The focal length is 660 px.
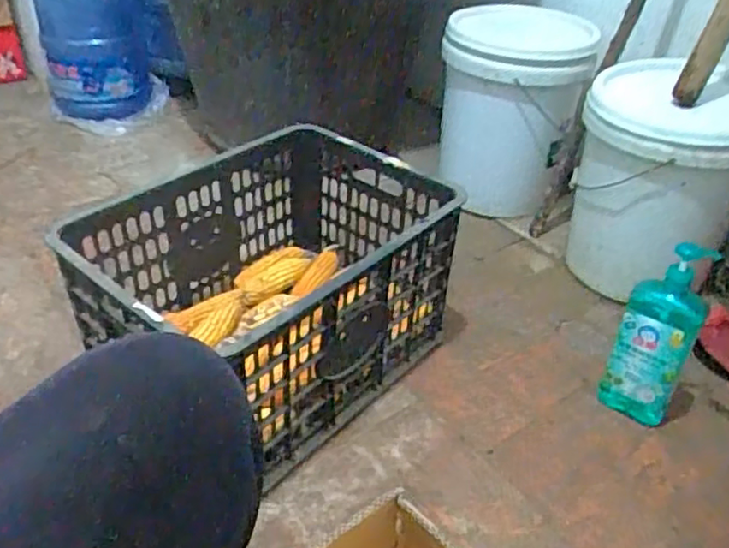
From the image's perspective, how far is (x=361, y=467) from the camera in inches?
36.17

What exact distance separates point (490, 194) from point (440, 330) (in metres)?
0.535

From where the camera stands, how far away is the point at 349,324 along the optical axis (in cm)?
89.2

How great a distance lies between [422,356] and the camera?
43.94 inches

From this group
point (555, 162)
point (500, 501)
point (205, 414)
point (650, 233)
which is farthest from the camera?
point (555, 162)

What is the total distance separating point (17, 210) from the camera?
142.2 centimetres

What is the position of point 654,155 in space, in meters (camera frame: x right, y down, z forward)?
(0.512, -0.209, 1.171)

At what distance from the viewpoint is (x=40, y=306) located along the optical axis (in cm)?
115.2

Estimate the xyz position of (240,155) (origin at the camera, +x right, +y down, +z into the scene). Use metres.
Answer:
(-0.206, -0.196, 1.100)

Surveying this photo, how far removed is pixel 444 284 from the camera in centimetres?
107.6

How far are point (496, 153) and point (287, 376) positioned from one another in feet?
3.053

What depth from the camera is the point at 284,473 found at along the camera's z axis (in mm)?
903

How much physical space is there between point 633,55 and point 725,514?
38.06 inches

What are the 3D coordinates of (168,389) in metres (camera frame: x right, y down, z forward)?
(-0.108, 0.063, 0.365)

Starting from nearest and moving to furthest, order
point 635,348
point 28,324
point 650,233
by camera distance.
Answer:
point 635,348, point 28,324, point 650,233

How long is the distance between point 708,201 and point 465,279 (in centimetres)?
46.5

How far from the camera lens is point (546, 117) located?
1538mm

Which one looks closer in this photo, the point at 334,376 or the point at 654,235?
the point at 334,376

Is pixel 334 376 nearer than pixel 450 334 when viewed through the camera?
Yes

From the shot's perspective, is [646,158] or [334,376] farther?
[646,158]

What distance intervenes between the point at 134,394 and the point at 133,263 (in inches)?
26.39

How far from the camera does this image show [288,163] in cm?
117.1

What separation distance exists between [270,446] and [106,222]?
0.380m
